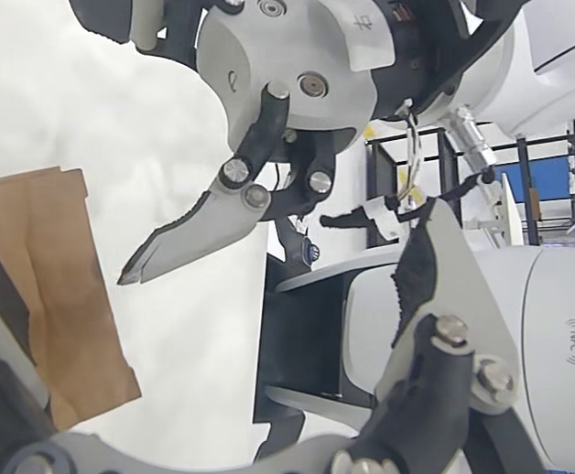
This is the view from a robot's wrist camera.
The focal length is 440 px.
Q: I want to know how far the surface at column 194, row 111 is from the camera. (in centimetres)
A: roughly 34.7 cm
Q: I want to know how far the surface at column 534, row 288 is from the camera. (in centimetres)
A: roughly 45.3 cm
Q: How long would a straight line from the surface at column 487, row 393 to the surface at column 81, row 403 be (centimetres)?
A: roughly 12.2 cm
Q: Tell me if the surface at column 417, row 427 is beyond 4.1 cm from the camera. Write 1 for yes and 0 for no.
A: 1
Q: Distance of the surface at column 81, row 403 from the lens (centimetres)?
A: roughly 14.5 cm
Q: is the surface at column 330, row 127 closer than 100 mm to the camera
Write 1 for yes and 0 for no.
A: 0
